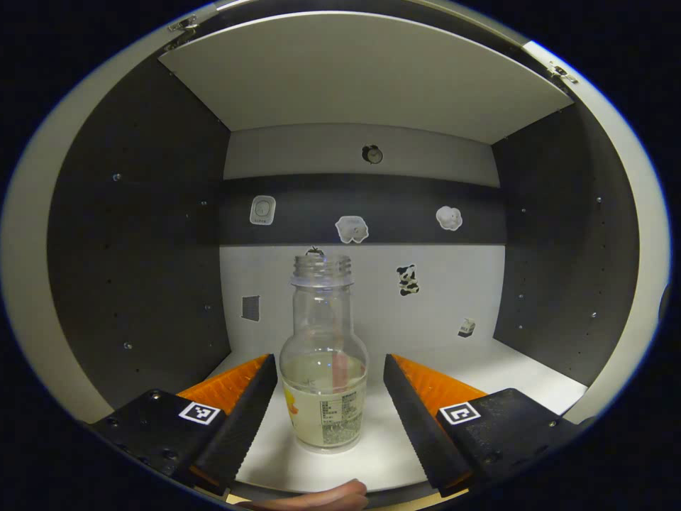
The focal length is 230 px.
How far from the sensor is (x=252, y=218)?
31.2cm

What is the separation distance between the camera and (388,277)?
1.066ft

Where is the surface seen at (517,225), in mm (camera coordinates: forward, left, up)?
(295, -300, 59)

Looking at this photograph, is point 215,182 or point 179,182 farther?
point 215,182

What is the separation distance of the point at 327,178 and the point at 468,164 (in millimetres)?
252

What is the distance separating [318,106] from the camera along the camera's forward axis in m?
0.27

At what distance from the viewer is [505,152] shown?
0.947ft

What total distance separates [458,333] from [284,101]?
1.637ft

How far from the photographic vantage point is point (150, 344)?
0.14 metres

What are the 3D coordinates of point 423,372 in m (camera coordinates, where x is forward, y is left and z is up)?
(0.115, -0.051, -0.081)

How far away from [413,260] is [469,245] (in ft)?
0.35

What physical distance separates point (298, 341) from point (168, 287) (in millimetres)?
163

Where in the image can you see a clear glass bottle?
[323,369]

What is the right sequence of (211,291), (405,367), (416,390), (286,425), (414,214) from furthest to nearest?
(414,214) → (211,291) → (286,425) → (405,367) → (416,390)

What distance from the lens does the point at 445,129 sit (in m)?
0.31

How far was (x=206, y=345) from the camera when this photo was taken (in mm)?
247

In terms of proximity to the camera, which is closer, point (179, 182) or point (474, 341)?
point (179, 182)

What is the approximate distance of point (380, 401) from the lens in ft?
0.71
